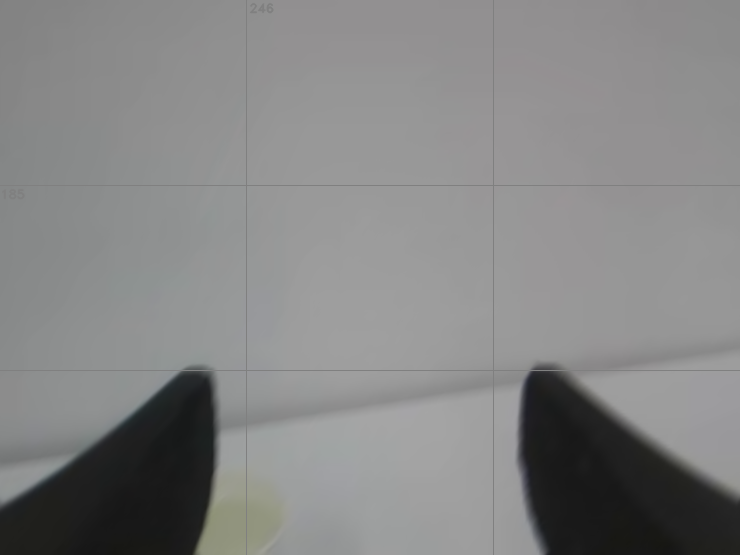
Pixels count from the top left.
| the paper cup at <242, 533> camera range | 14.9 inches. |
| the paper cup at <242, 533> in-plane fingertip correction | Left 2.8 inches, down 8.6 inches. |
